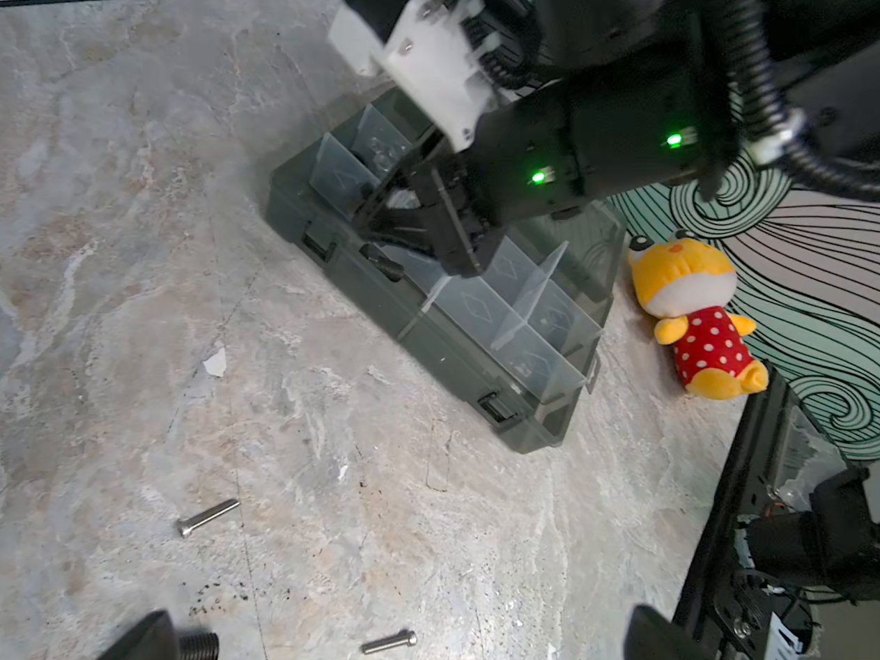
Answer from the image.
Please state the horizontal and vertical adjustment that aligns the gripper's axis with the screw near (405, 638).
A. 0.1 cm right, 20.0 cm up
B. 0.1 cm right, 20.0 cm down

B

After going 5 cm forward, am I still short of the screw near (405, 638)?
A. No
B. Yes

B

